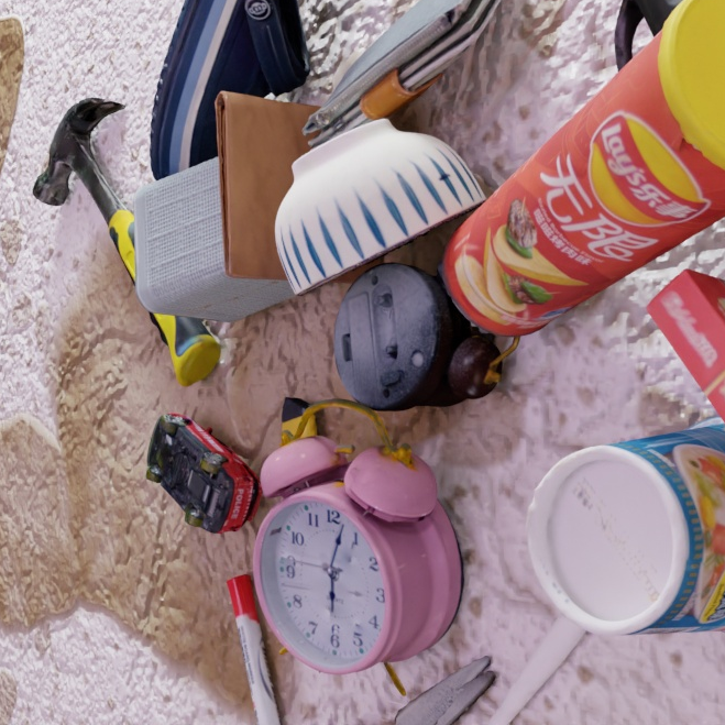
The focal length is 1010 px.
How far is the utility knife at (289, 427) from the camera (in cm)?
64.7
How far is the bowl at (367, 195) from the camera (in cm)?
54.8
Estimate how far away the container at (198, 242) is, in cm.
67.0
